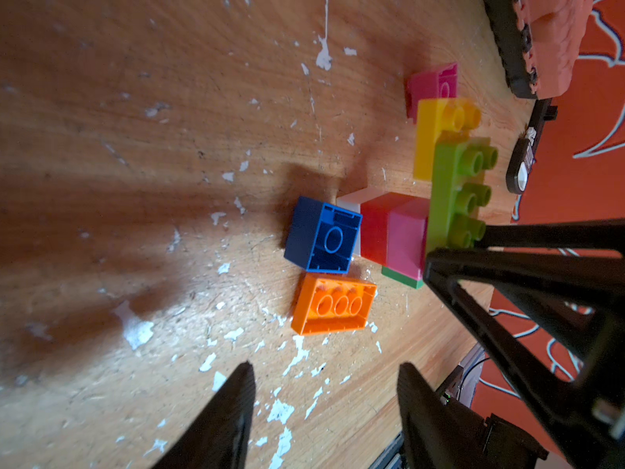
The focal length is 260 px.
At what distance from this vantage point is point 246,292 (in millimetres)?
133

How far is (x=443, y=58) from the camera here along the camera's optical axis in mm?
206

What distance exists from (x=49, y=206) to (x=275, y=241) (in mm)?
82

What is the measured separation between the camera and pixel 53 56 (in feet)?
0.24

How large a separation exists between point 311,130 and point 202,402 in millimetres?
137

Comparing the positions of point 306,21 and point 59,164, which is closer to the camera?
point 59,164

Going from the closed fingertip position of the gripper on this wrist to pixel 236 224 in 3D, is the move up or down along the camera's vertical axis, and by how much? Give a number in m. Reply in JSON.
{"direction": "up", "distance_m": 0.052}

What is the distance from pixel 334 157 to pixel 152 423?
146mm

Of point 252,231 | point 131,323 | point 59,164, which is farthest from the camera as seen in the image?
point 252,231

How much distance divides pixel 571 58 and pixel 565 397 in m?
0.37

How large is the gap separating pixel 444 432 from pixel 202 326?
0.330 ft

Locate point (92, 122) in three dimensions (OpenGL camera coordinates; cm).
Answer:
(-6.7, 3.2, -8.2)

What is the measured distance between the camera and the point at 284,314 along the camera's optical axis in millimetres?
154

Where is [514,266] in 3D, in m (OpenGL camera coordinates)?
(0.074, -0.011, -0.093)

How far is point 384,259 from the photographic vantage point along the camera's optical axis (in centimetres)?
14.3

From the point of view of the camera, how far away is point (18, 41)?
6.9 centimetres

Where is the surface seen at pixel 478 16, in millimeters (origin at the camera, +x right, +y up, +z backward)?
(153, 188, -229)

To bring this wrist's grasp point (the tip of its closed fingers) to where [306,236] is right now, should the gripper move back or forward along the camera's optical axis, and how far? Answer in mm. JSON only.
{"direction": "forward", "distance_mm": 30}

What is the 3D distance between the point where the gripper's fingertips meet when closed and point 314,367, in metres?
0.10

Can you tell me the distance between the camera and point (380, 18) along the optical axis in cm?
15.0

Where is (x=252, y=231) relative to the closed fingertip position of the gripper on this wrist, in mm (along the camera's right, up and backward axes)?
(-33, 49, -31)

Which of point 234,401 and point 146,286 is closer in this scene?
point 234,401

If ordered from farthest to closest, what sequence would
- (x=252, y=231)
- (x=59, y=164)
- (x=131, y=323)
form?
(x=252, y=231)
(x=131, y=323)
(x=59, y=164)

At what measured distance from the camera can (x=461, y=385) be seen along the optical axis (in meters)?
0.49

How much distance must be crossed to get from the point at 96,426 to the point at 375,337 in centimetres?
19.1

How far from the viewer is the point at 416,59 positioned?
18.2 cm

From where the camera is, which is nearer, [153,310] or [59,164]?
[59,164]
